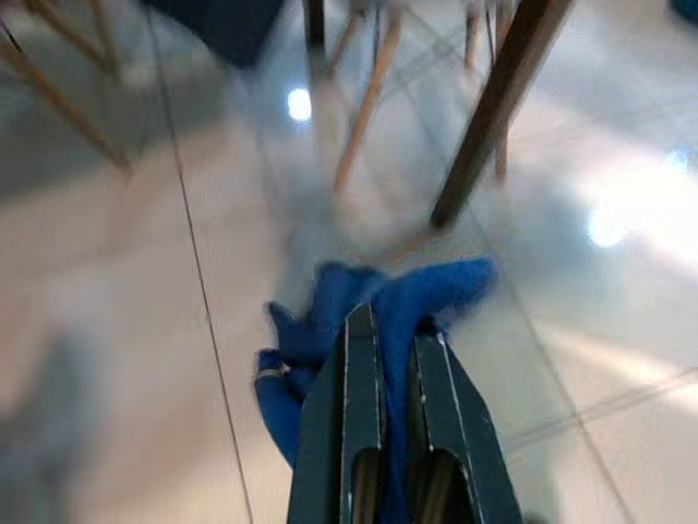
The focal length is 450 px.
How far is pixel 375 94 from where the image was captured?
815 millimetres

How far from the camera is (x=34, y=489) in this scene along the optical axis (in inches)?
31.25

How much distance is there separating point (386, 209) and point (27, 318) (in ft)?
2.490

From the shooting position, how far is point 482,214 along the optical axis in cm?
97.4

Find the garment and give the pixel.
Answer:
(322,329)

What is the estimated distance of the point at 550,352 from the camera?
85.2 cm

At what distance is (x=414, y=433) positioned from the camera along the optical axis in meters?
0.073

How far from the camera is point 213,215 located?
96.7cm

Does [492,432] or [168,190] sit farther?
[168,190]

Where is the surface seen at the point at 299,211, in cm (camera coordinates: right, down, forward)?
(-12.6, -10.4, 97.3)

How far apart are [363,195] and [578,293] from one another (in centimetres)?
49.3

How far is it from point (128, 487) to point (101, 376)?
0.207m

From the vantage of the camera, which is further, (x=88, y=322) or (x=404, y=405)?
(x=88, y=322)

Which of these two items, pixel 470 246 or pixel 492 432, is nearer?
pixel 492 432

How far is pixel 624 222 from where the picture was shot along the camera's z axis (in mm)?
975

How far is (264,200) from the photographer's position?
98.6 centimetres

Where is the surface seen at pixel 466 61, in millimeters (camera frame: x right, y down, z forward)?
(294, -532, 1196)

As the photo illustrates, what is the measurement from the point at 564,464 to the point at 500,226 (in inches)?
18.68
